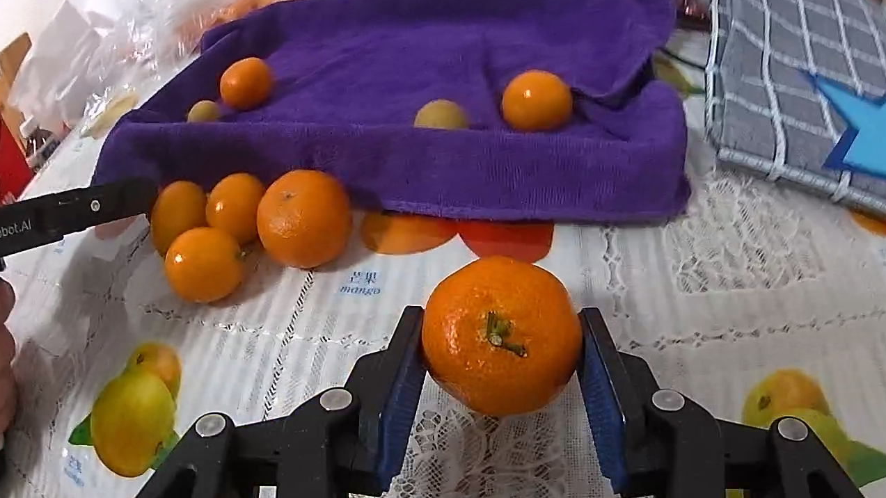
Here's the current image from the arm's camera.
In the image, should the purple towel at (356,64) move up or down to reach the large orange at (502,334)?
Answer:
down
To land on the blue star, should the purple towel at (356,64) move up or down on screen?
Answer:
down
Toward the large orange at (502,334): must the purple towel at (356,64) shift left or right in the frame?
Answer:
right
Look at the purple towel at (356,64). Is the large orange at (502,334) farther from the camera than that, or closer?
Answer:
closer
